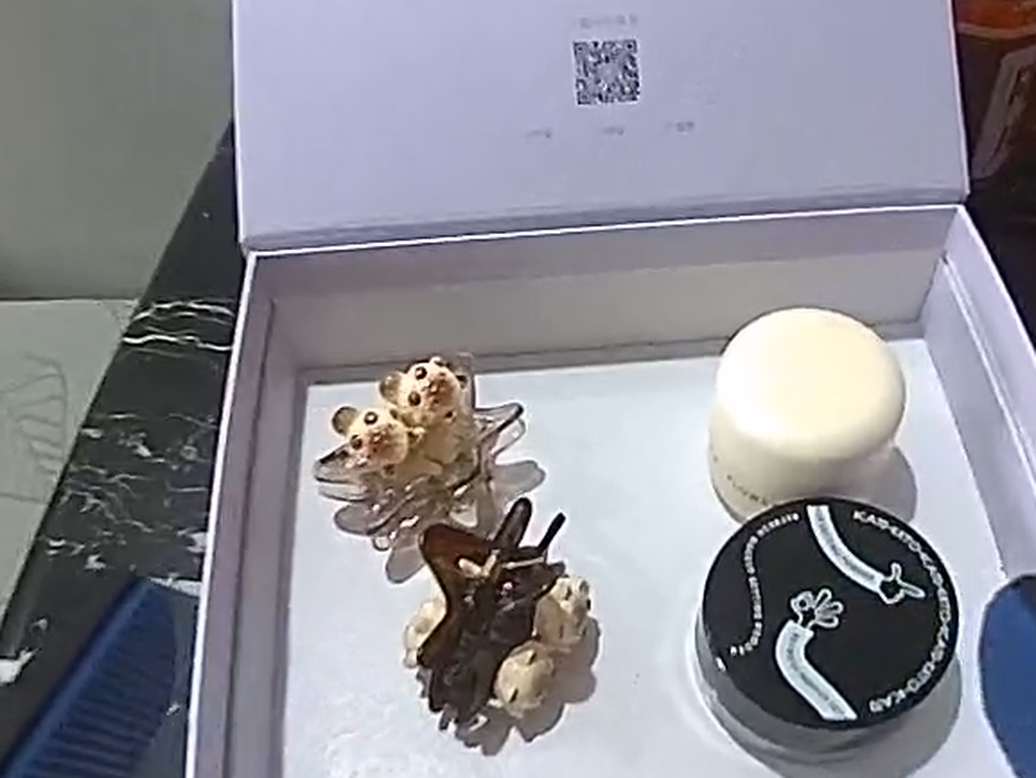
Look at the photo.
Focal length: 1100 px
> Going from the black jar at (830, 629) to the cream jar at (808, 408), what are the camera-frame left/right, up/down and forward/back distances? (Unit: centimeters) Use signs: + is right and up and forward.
-0.2, 5.4, 2.7
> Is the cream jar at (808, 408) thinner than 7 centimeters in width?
yes
